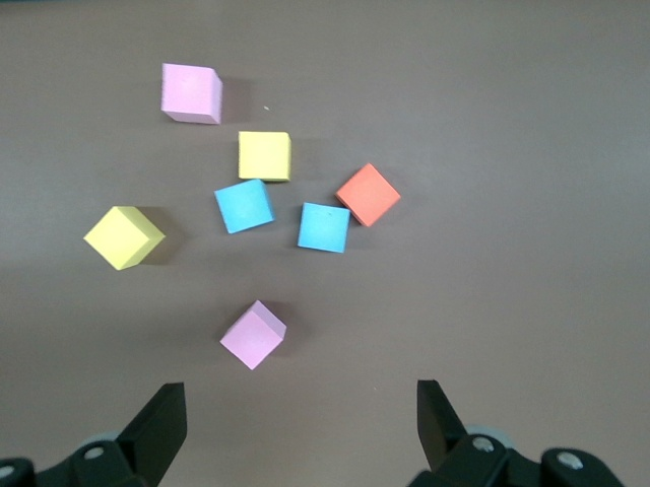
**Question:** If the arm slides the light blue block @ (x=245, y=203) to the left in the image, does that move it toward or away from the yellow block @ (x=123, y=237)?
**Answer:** toward

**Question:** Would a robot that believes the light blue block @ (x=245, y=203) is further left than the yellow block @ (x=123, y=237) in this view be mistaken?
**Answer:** yes

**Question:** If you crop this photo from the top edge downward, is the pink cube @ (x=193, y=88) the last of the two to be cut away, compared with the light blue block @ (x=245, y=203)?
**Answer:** no

